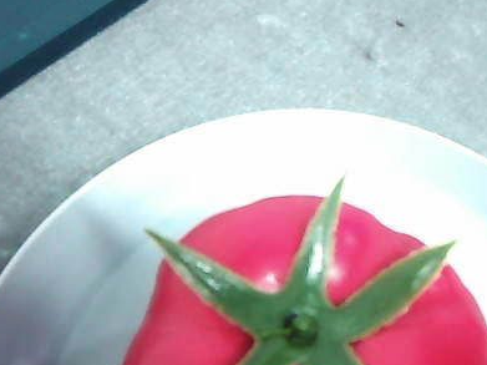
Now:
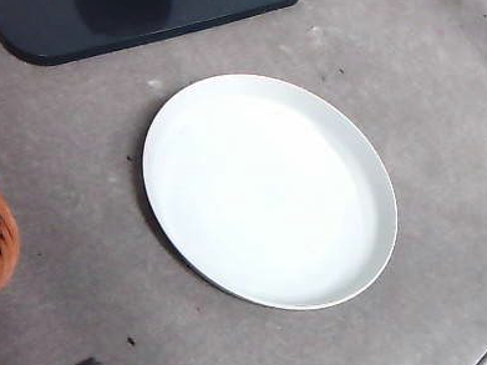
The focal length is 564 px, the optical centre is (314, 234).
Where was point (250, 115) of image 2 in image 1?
hidden
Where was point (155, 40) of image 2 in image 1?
out of view
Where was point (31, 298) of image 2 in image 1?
out of view
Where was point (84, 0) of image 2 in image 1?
out of view
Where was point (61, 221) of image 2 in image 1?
out of view
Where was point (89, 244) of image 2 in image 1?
out of view
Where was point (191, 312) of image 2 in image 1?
out of view
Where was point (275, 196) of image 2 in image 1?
out of view
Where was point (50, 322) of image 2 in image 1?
out of view
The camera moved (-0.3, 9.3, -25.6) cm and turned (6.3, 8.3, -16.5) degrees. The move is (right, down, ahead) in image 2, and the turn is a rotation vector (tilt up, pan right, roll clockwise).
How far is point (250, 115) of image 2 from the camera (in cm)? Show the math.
Match in image 1: hidden, so can't triangulate
Estimated depth ≈ 42.8 cm
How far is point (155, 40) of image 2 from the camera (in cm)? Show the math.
Match in image 1: out of view, so can't triangulate
Estimated depth ≈ 42.8 cm
